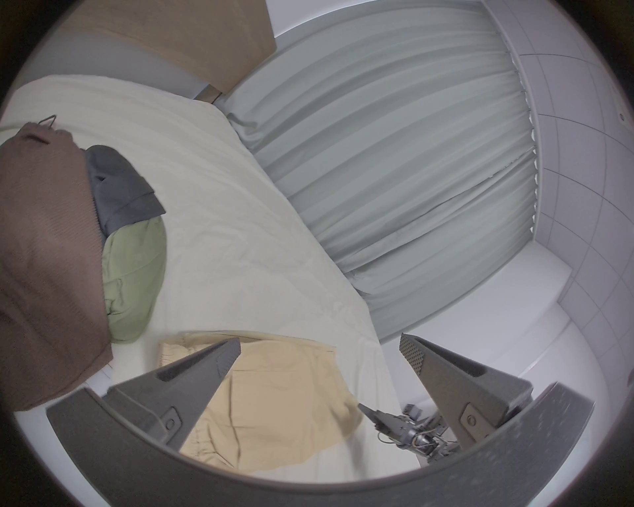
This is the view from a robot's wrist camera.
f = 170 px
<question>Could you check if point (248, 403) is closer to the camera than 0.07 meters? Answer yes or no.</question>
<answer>No.</answer>
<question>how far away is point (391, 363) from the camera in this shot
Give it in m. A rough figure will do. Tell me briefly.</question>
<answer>Seen from the camera, point (391, 363) lies at a depth of 1.8 meters.</answer>
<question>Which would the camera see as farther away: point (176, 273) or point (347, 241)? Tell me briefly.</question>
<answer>Between point (176, 273) and point (347, 241), the more distant from the lens is point (347, 241).</answer>
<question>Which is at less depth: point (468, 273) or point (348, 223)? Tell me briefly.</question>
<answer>Between point (468, 273) and point (348, 223), the lens is nearest to point (348, 223).</answer>
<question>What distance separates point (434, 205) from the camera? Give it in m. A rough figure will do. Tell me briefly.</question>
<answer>From the viewpoint of this photo, point (434, 205) is 1.1 meters away.</answer>
